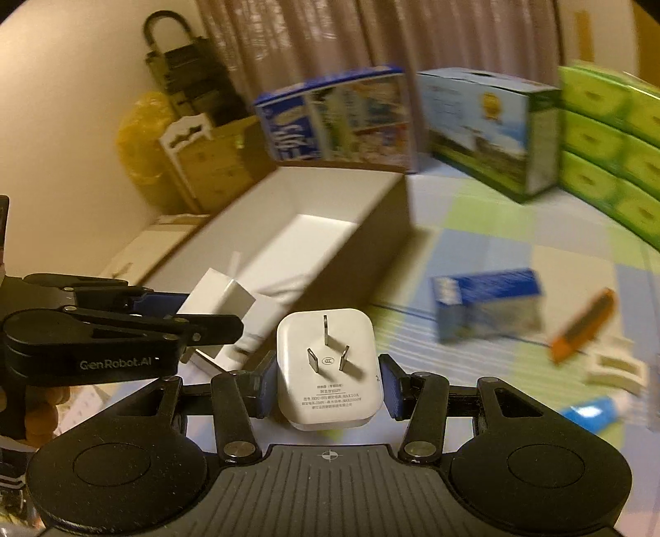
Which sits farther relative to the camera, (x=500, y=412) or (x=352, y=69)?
(x=352, y=69)

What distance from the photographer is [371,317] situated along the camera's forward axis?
1.236 feet

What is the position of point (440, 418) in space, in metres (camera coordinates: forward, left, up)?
(0.068, -0.028, -0.033)

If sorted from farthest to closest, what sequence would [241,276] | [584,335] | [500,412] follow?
[241,276] → [584,335] → [500,412]

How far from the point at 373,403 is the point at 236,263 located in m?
0.423

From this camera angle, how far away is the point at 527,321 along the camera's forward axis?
0.935 feet

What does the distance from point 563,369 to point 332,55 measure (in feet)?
5.239

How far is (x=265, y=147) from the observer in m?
1.182

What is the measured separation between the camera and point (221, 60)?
1.507 meters

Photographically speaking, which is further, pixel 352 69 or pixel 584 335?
pixel 352 69

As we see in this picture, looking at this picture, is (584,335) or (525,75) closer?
(584,335)

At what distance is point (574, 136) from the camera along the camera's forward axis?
1.169 feet

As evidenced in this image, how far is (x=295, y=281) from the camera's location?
0.454m

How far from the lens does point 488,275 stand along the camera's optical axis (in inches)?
11.42

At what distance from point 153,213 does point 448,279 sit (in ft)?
5.597

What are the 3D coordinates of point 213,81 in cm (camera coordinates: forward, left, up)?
(152.0, 72.0, 126.6)

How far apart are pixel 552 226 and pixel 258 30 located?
1.737 m

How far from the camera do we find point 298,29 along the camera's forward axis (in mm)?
1188

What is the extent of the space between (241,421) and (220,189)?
4.394 feet

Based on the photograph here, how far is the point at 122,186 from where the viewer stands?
4.312 ft

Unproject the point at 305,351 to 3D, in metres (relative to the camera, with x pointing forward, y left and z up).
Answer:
(0.133, 0.010, -0.029)

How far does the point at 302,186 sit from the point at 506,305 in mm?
388

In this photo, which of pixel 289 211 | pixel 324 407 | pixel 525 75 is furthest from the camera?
pixel 525 75
